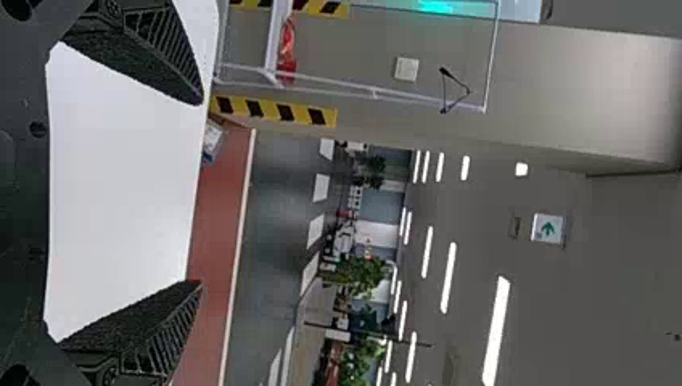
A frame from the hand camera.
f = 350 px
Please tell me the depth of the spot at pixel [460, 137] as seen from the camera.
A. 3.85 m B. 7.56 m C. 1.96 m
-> C.
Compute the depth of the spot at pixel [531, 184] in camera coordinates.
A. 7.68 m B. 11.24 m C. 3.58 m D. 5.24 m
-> C.
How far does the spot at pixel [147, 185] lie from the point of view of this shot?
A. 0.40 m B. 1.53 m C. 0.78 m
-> A.
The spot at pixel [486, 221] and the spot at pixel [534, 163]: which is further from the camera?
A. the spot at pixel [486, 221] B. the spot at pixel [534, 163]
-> A.
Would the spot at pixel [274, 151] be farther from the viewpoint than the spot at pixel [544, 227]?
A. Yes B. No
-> A.
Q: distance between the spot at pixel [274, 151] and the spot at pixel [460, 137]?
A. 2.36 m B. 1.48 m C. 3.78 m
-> A.
